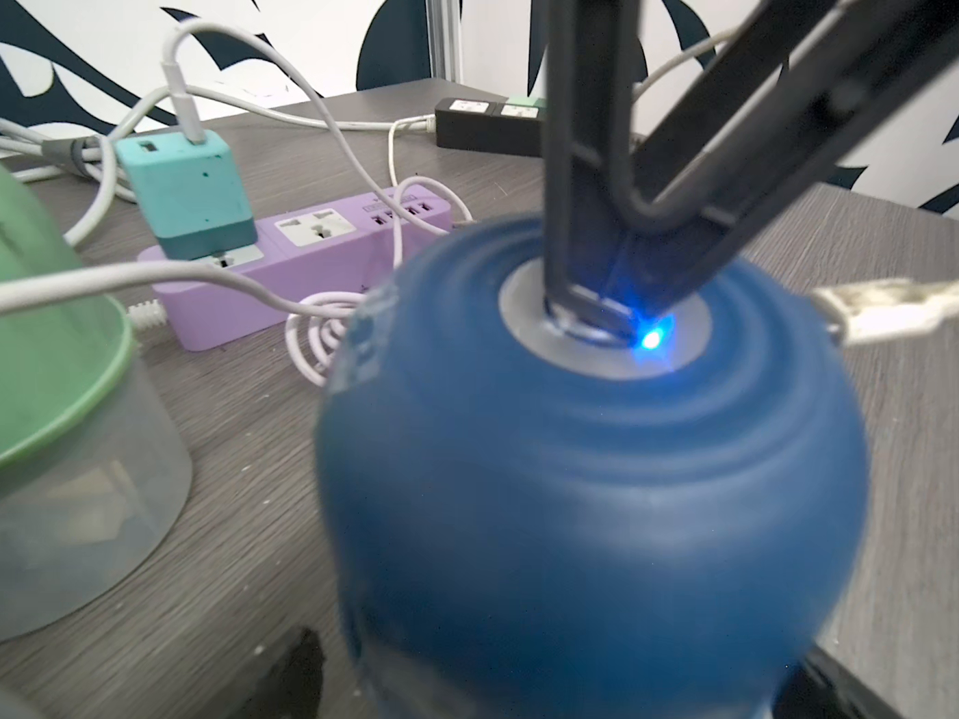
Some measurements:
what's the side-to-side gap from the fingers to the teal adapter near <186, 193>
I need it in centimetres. Left: 15.3 cm.
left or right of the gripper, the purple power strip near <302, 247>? Left.
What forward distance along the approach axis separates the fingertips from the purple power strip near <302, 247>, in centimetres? About 17.9 cm.
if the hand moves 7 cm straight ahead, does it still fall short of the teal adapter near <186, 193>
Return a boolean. True
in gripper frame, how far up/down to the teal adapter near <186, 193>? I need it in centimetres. Up: 7.1 cm.
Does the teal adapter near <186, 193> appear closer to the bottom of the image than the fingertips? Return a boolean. False.
